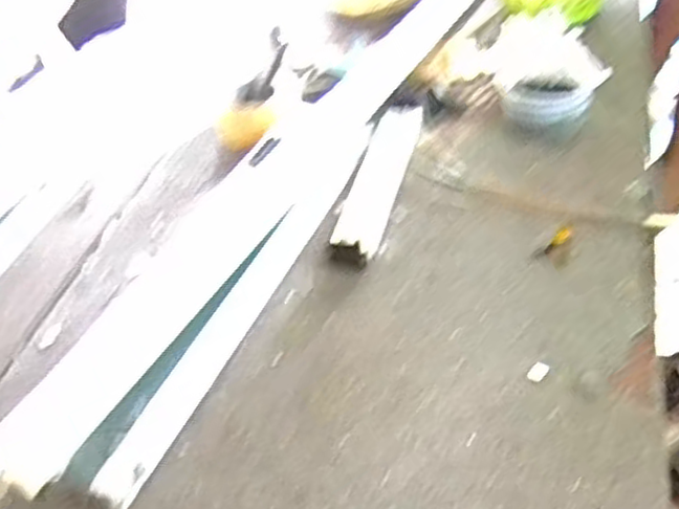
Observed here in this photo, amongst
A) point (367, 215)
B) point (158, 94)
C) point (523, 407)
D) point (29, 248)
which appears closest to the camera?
point (523, 407)

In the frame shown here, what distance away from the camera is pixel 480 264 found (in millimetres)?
841

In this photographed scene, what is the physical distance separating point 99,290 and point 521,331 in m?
0.47

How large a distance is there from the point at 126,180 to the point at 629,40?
794mm

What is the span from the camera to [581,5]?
1.22 metres

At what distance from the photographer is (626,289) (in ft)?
2.57

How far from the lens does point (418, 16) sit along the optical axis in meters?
1.28

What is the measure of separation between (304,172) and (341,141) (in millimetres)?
81

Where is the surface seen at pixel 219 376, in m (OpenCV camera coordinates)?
(-0.117, 0.119, 0.767)

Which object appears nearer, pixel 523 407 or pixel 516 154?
pixel 523 407

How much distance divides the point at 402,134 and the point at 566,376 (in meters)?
0.44

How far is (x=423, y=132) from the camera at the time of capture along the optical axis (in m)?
1.03

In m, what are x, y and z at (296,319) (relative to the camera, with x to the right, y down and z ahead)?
(-0.045, 0.069, 0.818)

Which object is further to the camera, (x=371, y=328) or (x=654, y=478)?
(x=371, y=328)

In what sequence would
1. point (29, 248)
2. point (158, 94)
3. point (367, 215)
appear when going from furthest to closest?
point (158, 94), point (29, 248), point (367, 215)

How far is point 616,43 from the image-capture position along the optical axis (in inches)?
47.77

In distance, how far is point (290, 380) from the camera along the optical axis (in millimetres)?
753

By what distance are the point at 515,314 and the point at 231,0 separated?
2.906ft

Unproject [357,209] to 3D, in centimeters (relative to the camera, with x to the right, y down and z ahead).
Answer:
(2.2, -5.3, 92.2)

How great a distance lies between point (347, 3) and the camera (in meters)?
1.36

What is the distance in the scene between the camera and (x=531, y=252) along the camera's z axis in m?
0.85

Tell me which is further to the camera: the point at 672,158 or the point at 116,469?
the point at 672,158
